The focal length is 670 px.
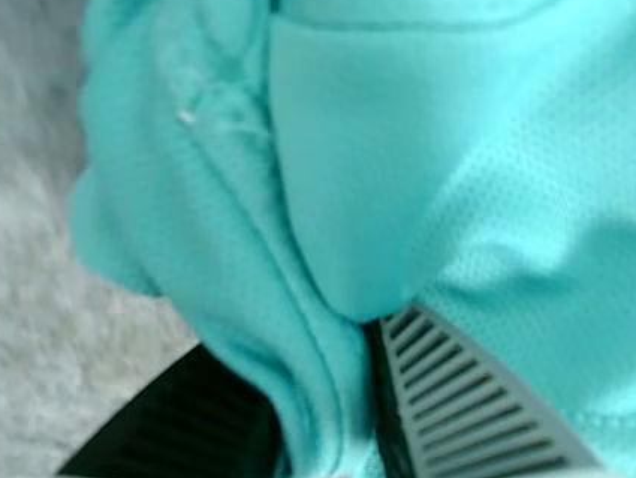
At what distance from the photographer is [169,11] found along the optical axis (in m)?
0.09

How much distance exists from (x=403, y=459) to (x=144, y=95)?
0.190 ft

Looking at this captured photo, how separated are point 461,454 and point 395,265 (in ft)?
0.11

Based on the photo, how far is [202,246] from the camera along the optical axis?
99 millimetres

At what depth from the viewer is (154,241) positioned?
0.10 metres

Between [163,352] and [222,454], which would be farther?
[163,352]

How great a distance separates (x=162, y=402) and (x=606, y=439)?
0.08 metres

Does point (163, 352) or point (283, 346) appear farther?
point (163, 352)

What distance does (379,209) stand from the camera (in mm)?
100

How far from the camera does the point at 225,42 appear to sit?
8.7 cm

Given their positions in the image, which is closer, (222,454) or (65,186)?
(222,454)

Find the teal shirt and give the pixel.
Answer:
(529, 104)

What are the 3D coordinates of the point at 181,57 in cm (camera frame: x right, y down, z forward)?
(-1.8, -2.4, 8.8)

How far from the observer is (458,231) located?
10.6cm

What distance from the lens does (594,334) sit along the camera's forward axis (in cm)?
11.5

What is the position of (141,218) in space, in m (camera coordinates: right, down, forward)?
(-0.025, -0.003, 0.099)

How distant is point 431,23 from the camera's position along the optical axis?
0.09m

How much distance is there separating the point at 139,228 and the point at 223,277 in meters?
0.01
